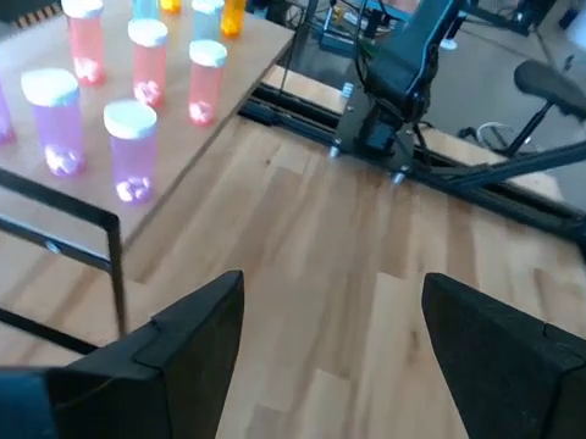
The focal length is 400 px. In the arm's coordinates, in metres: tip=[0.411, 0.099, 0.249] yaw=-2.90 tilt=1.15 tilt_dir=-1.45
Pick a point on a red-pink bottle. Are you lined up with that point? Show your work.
Red-pink bottle: at (147, 29)
Where the gripper would land if lowered straight down: below the image
Gap right in the image: about -0.120 m
Gap up in the image: about 0.240 m
Image right, in the arm's axes = (cos(yaw), sin(yaw)) = (cos(-2.90), sin(-2.90)) = (-0.971, -0.239)
Image up, in the arm's axes = (-sin(yaw), cos(yaw)) = (0.239, -0.971)
Move = gap right * image right + gap up * image up = -0.120 * (-0.971, -0.239) + 0.240 * (0.239, -0.971) = (0.174, -0.204) m
New position = tip + move = (0.411, 0.099) + (0.174, -0.204) = (0.585, -0.105) m
Distance to move = sqrt(0.174^2 + (-0.204)^2) = 0.268 m
Lined up (within 0.02 m)? 0.268 >= 0.02, so no
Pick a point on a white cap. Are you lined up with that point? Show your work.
White cap: at (130, 116)
Where the gripper would land if lowered straight down: below the image
Gap right in the image: about -0.099 m
Gap up in the image: about 0.132 m
Image right, in the arm's axes = (cos(yaw), sin(yaw)) = (cos(-2.90), sin(-2.90)) = (-0.971, -0.239)
Image up, in the arm's axes = (-sin(yaw), cos(yaw)) = (0.239, -0.971)
Move = gap right * image right + gap up * image up = -0.099 * (-0.971, -0.239) + 0.132 * (0.239, -0.971) = (0.128, -0.105) m
New position = tip + move = (0.411, 0.099) + (0.128, -0.105) = (0.539, -0.006) m
Distance to move = sqrt(0.128^2 + (-0.105)^2) = 0.166 m
Lined up (within 0.02 m)? 0.166 >= 0.02, so no
